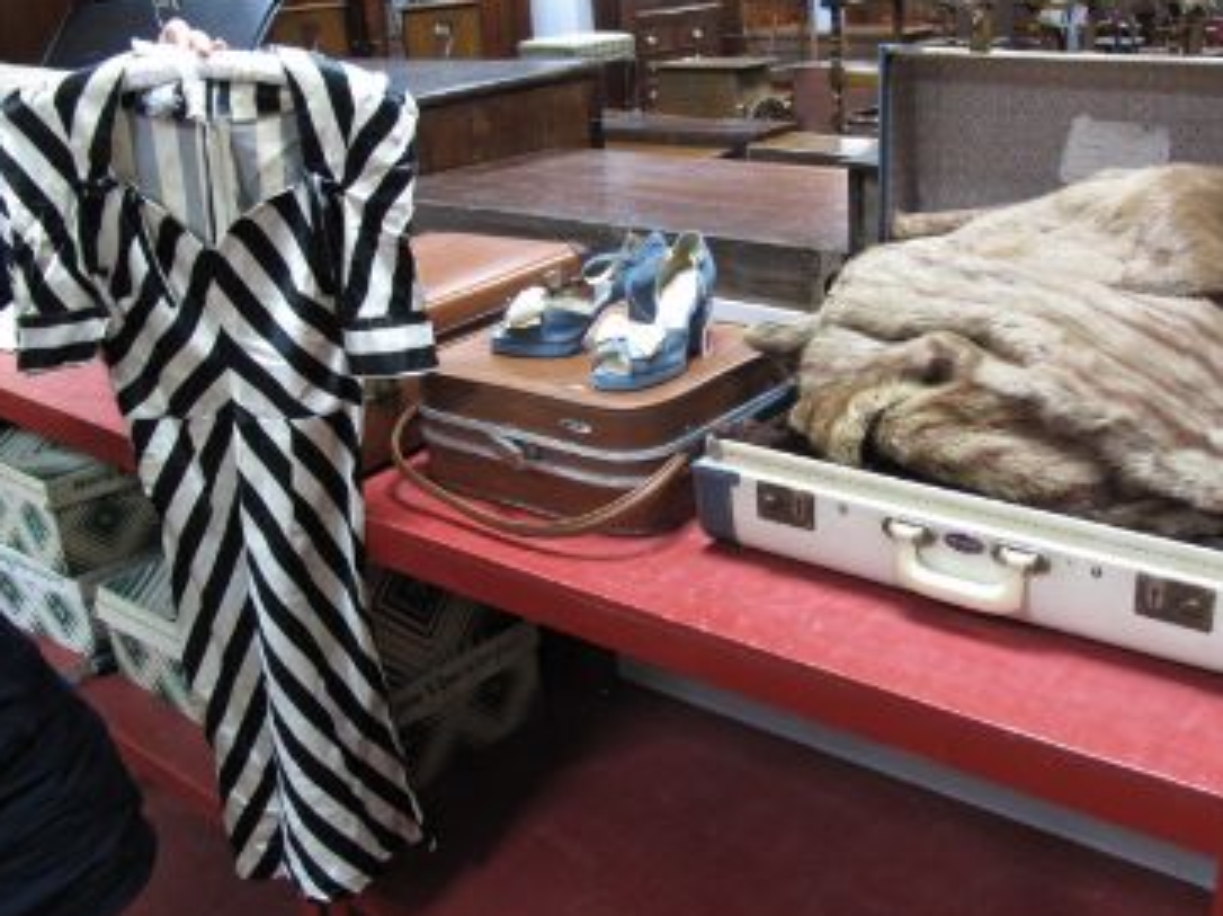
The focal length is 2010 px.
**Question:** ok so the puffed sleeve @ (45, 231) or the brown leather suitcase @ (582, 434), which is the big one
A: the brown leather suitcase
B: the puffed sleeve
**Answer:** A

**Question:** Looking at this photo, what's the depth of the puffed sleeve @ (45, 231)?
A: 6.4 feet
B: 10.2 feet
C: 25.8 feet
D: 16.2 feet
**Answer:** A

